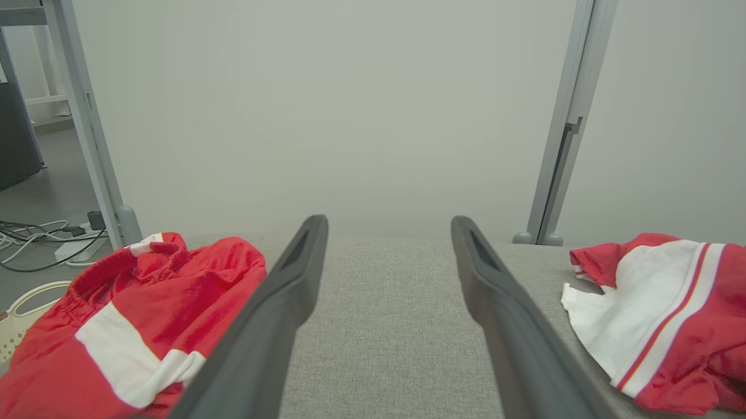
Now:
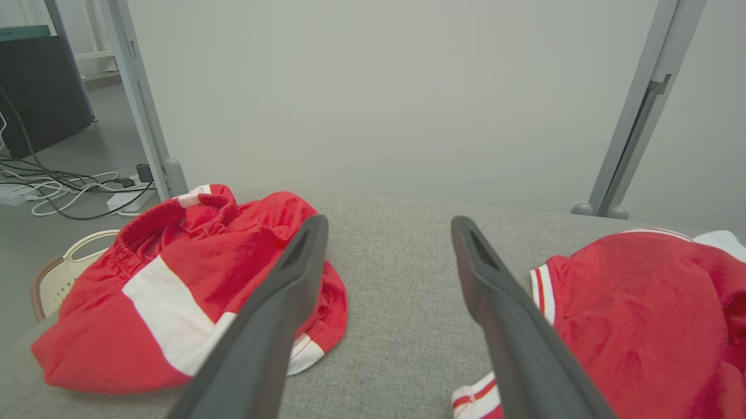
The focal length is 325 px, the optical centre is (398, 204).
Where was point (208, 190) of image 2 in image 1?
[160, 238]
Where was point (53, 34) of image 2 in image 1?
[3, 80]
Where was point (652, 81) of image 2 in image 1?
[567, 123]
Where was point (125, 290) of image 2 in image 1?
[77, 335]
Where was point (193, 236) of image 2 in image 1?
[144, 282]
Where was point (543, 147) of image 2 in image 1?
[482, 183]
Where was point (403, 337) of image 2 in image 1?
[336, 363]
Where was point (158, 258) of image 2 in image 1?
[109, 304]
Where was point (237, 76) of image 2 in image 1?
[193, 126]
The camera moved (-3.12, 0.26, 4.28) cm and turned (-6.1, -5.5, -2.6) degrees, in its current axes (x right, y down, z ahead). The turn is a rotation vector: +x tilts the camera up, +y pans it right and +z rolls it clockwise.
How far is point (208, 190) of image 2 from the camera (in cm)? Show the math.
Match in image 1: (160, 238)
Lens distortion: small
Corrected for the turn = (160, 238) rotated by (6.1, 5.5, 2.6) degrees = (205, 193)
Parallax in x = 205 - 208 = -3 px, too small to triangulate
Depth: about 33.5 cm
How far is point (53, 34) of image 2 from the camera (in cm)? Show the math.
Match in image 1: (3, 80)
Lens distortion: too large to triangulate
Depth: about 134.9 cm
